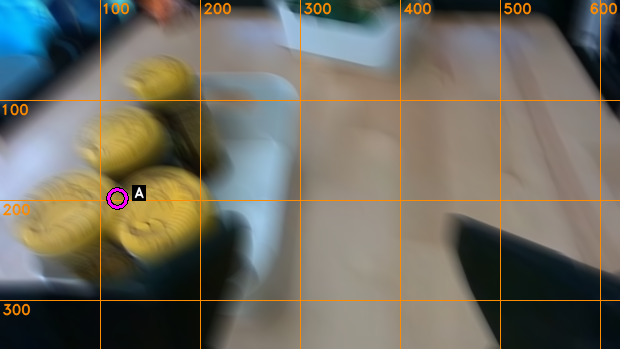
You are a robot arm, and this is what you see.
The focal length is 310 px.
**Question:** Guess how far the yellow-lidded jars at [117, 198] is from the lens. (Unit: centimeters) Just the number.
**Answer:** 17

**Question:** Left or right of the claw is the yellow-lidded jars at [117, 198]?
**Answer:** left

